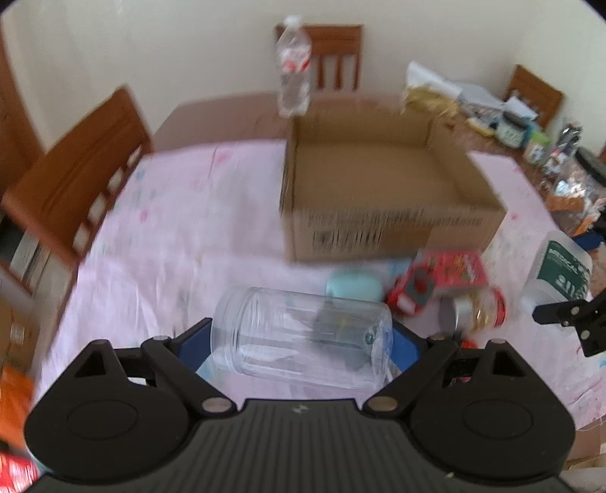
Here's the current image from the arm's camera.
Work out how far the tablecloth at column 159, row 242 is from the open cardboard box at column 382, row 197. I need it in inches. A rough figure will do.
12

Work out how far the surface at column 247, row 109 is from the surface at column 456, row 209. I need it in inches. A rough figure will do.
21

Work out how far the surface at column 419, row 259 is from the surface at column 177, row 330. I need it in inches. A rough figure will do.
10

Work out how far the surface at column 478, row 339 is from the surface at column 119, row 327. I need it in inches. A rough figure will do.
15

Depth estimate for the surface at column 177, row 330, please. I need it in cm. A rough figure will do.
26

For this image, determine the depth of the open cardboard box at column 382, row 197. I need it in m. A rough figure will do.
0.36

